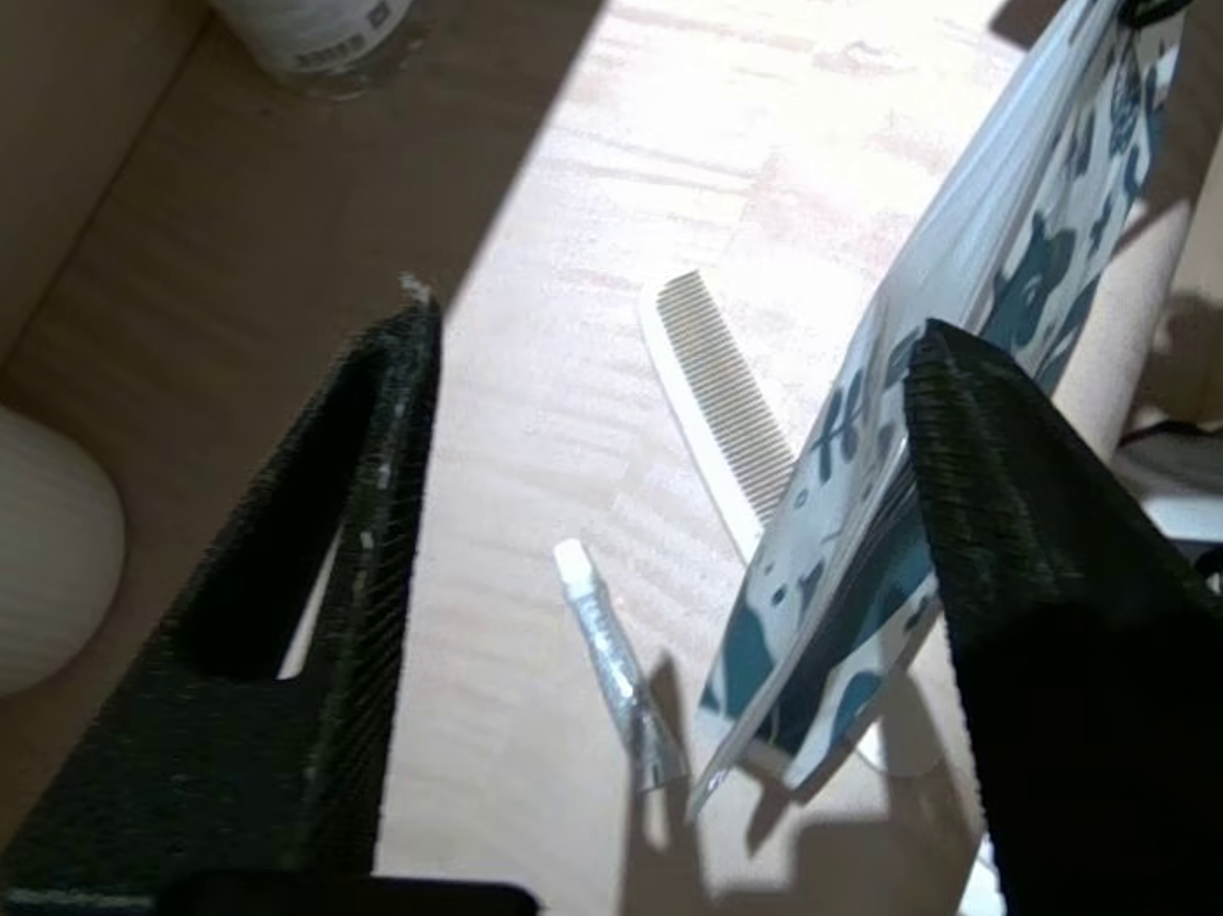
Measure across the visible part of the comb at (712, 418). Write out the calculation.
Physical span ≈ 2.7 cm
Edge pixels: (683, 433), (762, 394)
Span in pixels = √((762 - 683)² + (433 - 394)²) = 88 px
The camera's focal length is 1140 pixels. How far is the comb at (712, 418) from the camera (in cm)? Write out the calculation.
Distance from the camera = focal length × physical span / span in pixels = 1140 × 2.7 / 88 = 35.0 cm
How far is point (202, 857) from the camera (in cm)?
7.3
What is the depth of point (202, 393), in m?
0.388
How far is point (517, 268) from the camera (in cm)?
37.9
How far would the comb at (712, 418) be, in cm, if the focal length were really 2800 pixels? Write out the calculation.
Distance from the camera = focal length × physical span / span in pixels = 2800 × 2.7 / 88 = 85.9 cm
